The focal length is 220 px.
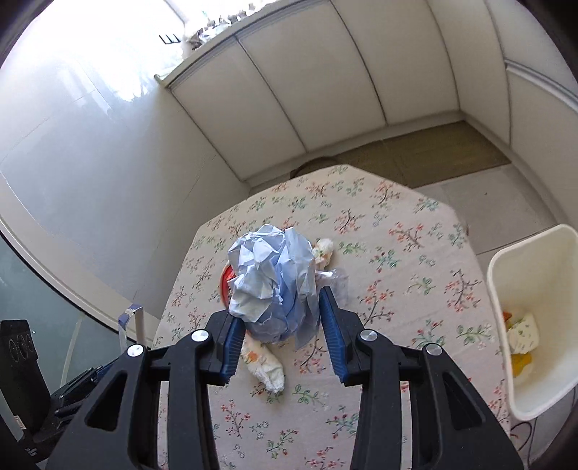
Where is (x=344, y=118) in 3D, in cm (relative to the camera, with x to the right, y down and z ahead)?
(25.9, -52.6, 84.0)

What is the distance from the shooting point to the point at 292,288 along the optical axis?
0.095m

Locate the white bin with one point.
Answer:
(534, 318)

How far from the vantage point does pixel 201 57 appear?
25.71 inches

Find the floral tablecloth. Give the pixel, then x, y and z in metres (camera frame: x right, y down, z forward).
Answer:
(397,253), at (0.155, 0.019, 0.280)

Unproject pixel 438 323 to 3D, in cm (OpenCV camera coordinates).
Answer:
(17.3, 9.4, 19.3)

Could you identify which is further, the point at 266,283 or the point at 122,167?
the point at 122,167

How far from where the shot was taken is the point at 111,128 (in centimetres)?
51.1

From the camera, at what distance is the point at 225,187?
1.046 m

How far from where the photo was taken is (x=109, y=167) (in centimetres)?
50.9

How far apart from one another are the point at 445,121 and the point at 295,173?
820 millimetres

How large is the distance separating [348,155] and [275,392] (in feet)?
3.252

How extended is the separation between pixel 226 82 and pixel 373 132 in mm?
691

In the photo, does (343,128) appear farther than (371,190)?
Yes

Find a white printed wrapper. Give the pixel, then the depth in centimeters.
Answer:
[266,364], 24.5 centimeters

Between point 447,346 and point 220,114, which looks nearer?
point 447,346

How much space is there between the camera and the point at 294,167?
43.07 inches

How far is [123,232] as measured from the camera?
0.537m

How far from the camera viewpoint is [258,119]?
886 millimetres

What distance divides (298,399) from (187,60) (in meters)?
1.135
